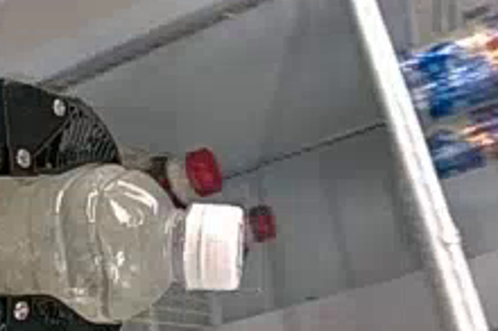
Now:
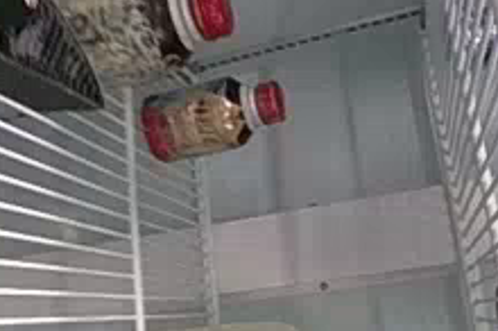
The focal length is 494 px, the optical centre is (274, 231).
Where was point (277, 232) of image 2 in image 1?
[281, 326]
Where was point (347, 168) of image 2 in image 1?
[338, 263]
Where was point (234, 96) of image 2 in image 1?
hidden
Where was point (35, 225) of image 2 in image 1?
out of view
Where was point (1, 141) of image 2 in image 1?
hidden
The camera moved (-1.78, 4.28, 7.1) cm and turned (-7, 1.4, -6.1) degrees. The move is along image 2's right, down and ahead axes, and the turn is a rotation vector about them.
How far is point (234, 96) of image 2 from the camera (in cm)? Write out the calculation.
In image 1: hidden, so can't triangulate
Depth: about 43.1 cm
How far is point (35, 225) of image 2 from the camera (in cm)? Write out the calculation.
In image 1: out of view, so can't triangulate
Depth: about 67.5 cm
